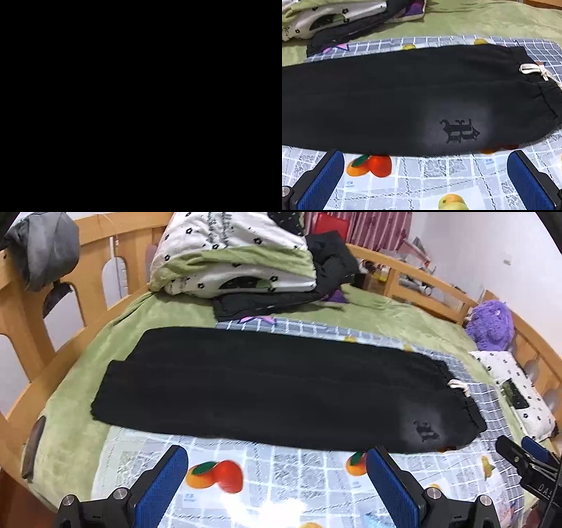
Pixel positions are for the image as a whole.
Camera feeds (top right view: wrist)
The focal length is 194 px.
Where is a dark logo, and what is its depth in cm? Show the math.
Position in the image: (459, 131)
Endpoints: (444, 131), (476, 129)
Size in the image = √((476 − 444)² + (131 − 129)²) = 32 px
Actual size ≈ 6.1 cm
Depth = focal length × actual size / size in the image = 194 × 6.1 / 32 = 37.0 cm
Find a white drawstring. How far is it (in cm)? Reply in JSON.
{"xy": [536, 69], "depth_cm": 43.9}
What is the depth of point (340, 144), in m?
0.34
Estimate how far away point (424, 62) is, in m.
0.53
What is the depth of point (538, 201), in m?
0.07
